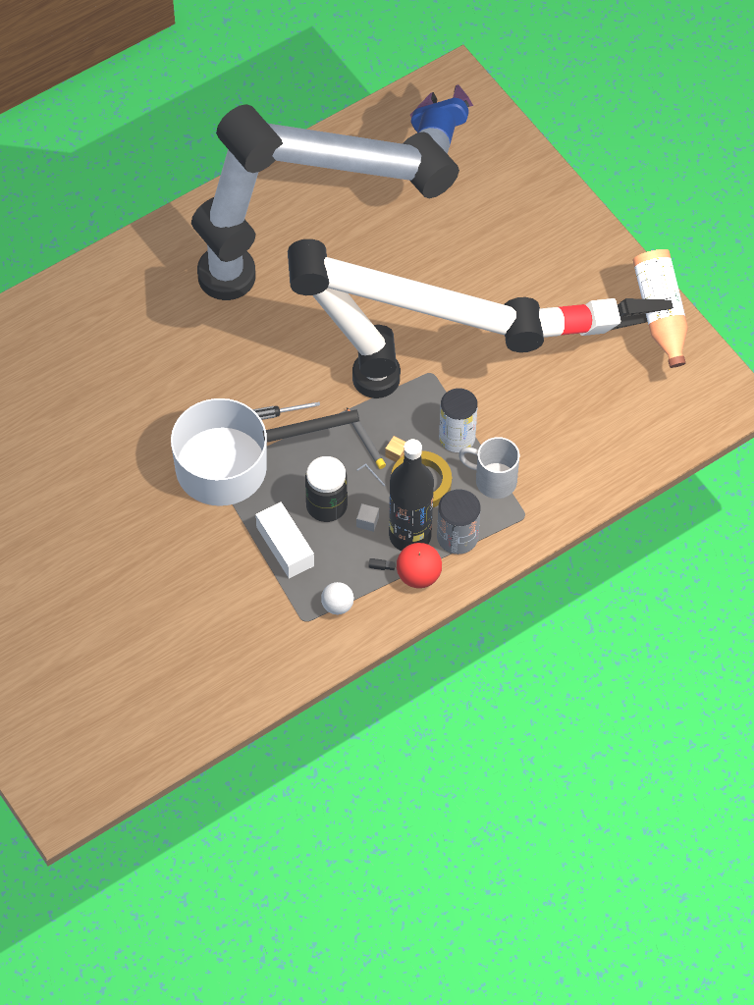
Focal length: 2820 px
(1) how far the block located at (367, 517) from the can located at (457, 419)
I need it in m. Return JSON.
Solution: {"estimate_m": 0.24}
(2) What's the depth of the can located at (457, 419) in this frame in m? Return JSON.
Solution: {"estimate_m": 5.01}
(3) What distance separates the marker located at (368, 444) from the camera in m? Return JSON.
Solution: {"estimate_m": 5.10}
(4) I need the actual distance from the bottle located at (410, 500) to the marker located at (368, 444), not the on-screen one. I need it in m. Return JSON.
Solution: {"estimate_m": 0.29}
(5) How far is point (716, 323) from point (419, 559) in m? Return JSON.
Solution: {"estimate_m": 1.66}
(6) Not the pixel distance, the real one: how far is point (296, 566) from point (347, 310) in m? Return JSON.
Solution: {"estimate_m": 0.46}
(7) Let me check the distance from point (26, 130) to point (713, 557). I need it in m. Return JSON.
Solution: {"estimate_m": 1.91}
